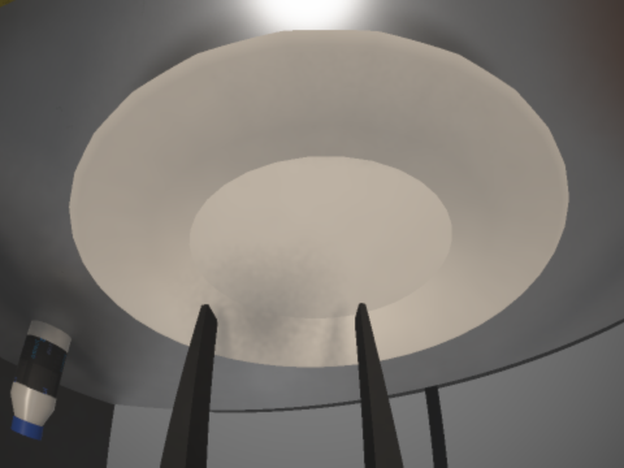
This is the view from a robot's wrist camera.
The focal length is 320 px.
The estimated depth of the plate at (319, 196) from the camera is ten centimetres.
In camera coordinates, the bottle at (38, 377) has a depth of eighteen centimetres.
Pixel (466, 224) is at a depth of eleven centimetres.
